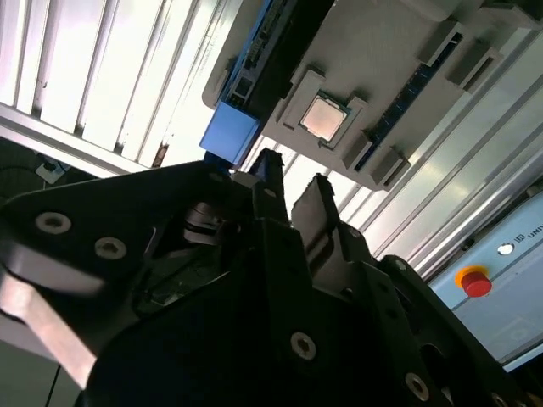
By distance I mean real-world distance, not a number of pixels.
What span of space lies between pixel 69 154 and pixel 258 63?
0.909ft

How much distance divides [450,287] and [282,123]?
0.286m

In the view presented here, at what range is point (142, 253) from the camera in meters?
0.073

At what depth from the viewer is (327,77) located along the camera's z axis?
295 millimetres

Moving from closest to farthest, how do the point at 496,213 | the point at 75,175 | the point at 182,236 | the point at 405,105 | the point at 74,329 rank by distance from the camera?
the point at 74,329
the point at 182,236
the point at 405,105
the point at 496,213
the point at 75,175

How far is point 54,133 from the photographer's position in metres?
0.330

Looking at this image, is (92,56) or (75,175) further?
(75,175)

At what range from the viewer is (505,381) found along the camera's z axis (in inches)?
3.38

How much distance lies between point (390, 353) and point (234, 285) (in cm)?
3.7

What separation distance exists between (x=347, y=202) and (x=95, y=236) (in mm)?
331

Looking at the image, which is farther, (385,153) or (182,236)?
(385,153)

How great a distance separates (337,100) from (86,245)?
0.276m

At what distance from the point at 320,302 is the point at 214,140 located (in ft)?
0.348

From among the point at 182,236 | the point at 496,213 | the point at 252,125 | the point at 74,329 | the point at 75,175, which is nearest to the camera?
the point at 74,329

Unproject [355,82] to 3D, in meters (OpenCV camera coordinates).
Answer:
(0.076, -0.106, 0.297)

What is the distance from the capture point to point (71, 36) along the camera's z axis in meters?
0.286

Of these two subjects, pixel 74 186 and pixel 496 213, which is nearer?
pixel 74 186

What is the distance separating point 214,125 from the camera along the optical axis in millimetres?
162

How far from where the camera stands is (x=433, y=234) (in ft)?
1.319

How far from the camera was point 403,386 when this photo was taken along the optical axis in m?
0.064

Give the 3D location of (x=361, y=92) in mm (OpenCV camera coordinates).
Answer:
(83, -98, 302)

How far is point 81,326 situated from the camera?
6.2 centimetres

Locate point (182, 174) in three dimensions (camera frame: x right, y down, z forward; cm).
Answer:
(-2.7, -0.9, 10.4)
